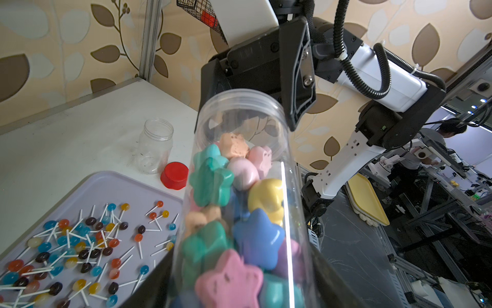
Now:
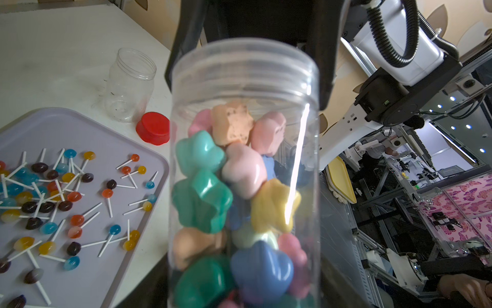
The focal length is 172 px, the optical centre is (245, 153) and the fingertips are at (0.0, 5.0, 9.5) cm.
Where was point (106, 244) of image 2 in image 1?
[137, 283]
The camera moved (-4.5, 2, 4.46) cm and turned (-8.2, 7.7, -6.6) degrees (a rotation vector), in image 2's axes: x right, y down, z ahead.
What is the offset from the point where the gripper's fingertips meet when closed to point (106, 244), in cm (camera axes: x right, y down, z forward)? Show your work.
Same point in image 1: (137, 283)
Lens distortion: small
With the camera's turn undone = (137, 283) rotated by (8.2, -7.7, 6.6) degrees = (100, 244)
Parallax in x = 100 - 106 = -6 px, too small to triangulate
Depth ~ 25.1 cm
Right of the camera ~ -20.4 cm
Down from the camera ~ 12.5 cm
Offset = (right, down, depth) - fingertips = (-20.4, 12.5, 25.1) - (0.0, 5.0, 9.5) = (-20.4, 7.5, 15.6) cm
Between the fingers? no
